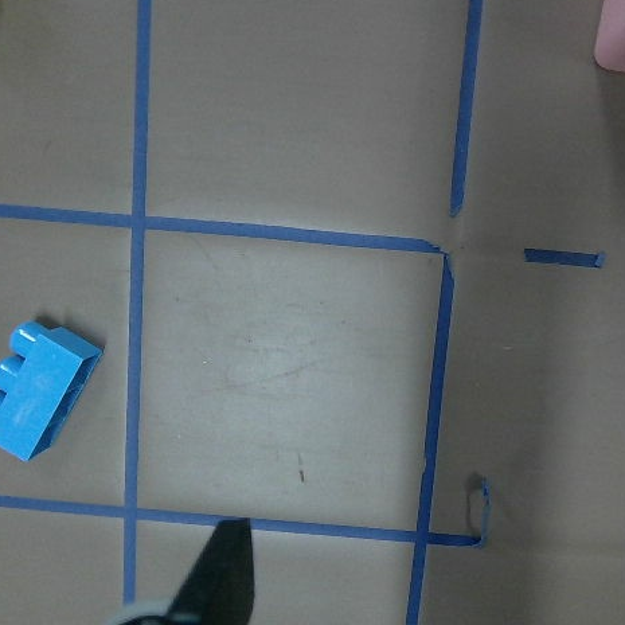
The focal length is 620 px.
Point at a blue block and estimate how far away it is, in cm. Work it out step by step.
Location: (36, 389)
Edges: (0, 448), (65, 328)
Size in pixels = sqrt((65 - 0)**2 + (448 - 328)**2) = 136 px
Actual size ~ 10.4 cm
Distance = focal length * actual size / size in pixels = 620 * 10.4 / 136 = 47.4 cm
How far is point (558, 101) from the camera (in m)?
0.460
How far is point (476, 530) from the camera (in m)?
0.514
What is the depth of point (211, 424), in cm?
50.2
